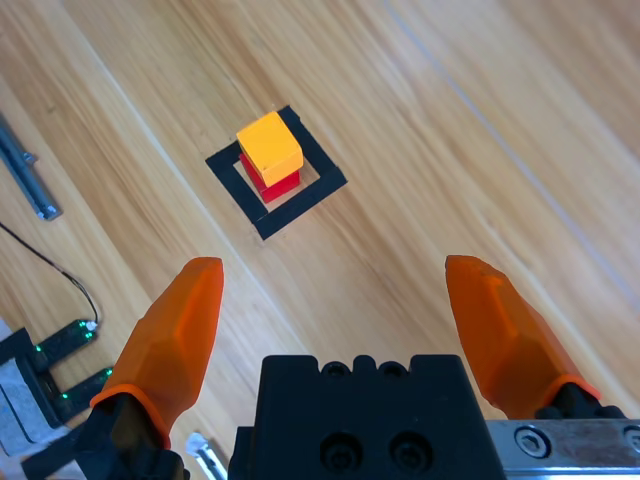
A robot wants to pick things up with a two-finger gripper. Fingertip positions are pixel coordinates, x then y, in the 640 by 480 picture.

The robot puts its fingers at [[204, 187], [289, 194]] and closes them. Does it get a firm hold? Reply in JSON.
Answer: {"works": false, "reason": "slips"}

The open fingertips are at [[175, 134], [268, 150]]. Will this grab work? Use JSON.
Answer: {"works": false, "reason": "finger_hits_object"}

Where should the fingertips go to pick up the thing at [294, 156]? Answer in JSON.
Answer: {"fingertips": [[242, 175], [301, 139]]}

